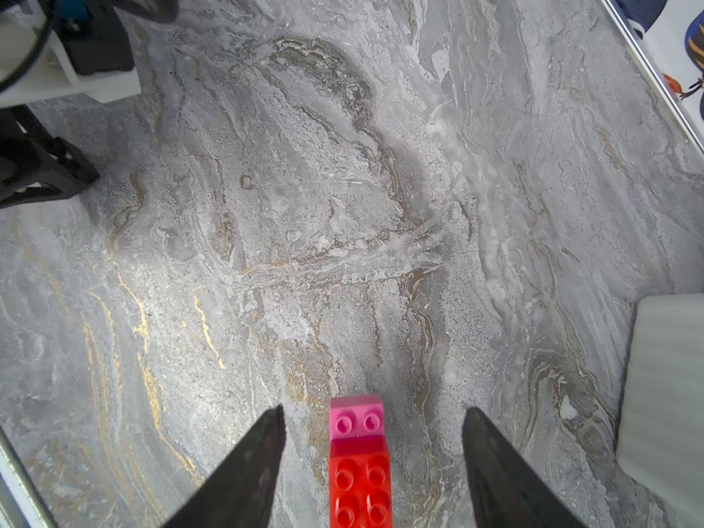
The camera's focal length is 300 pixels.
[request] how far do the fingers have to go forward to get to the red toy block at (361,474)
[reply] 31mm
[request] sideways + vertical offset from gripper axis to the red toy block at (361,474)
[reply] 8mm left; 80mm down
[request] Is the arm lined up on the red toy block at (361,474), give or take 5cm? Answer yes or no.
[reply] no
